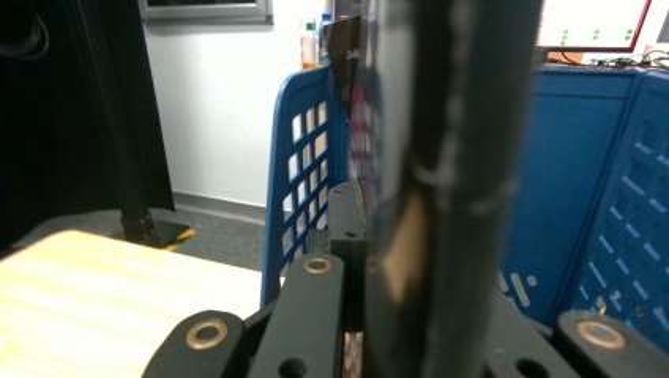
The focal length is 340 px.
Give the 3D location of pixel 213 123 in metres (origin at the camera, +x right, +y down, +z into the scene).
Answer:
(-0.559, -0.307, 1.601)

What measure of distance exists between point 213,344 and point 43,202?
6.022ft

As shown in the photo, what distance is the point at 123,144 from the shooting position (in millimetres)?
1407

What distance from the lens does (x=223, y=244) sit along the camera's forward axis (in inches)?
63.25

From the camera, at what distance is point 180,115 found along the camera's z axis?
1.629 meters

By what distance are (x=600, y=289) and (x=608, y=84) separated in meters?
0.111

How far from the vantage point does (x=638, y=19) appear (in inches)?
49.59

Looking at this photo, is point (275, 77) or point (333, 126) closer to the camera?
point (333, 126)

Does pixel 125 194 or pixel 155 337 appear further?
pixel 125 194

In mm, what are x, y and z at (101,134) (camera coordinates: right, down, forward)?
(-945, -223, 1389)

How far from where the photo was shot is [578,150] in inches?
7.76

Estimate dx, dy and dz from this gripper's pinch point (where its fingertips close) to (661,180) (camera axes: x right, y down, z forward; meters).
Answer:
(0.135, -0.010, 0.037)

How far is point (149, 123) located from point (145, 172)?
0.741ft

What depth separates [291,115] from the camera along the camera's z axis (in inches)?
6.50

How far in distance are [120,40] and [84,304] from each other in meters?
1.219

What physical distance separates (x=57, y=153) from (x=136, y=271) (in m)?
1.294

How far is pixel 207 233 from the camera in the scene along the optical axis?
5.542 feet

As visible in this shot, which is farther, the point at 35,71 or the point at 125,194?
the point at 125,194

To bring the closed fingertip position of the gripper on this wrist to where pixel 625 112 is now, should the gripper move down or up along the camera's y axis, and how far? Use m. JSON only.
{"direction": "up", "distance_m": 0.047}

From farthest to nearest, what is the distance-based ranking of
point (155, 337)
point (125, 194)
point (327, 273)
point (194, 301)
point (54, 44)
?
point (125, 194) > point (54, 44) > point (194, 301) > point (155, 337) > point (327, 273)

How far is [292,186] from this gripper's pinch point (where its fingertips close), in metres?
0.072

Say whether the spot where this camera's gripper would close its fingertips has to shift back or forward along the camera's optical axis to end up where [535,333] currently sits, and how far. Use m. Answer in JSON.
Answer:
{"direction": "back", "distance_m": 0.057}

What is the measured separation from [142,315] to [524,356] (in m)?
0.432

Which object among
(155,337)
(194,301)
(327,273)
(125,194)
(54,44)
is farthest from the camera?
(125,194)

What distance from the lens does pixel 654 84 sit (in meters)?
0.163

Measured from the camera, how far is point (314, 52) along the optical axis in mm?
1411

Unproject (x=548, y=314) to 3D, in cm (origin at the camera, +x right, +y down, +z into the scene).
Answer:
(15.5, 9.1, 24.6)
